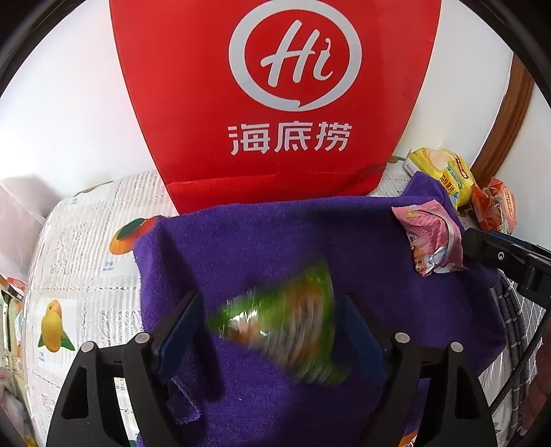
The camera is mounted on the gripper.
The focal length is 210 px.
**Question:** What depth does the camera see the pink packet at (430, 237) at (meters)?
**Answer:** The range from the camera to the pink packet at (430, 237) is 0.161 meters.

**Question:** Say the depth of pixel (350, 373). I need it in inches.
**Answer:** Pixel (350, 373) lies at roughly 5.2 inches from the camera.

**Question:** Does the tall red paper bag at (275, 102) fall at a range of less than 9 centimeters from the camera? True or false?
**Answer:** false

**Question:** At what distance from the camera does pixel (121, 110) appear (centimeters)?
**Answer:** The camera is separated from pixel (121, 110) by 17.7 centimeters.

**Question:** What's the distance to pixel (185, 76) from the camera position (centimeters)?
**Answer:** From where the picture was taken, pixel (185, 76) is about 9.2 centimeters away.

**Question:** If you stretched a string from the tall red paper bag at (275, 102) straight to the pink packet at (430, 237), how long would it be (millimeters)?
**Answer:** The distance from the tall red paper bag at (275, 102) to the pink packet at (430, 237) is 179 millimeters.

